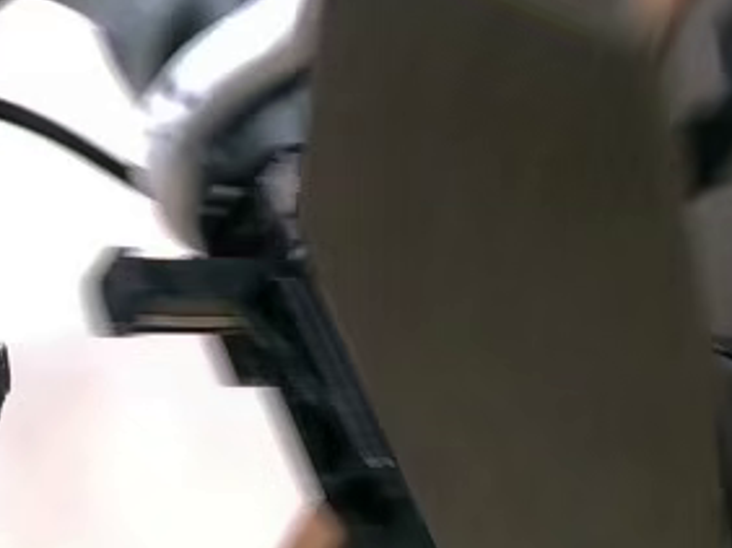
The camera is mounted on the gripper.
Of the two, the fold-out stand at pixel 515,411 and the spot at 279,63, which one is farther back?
spot at 279,63
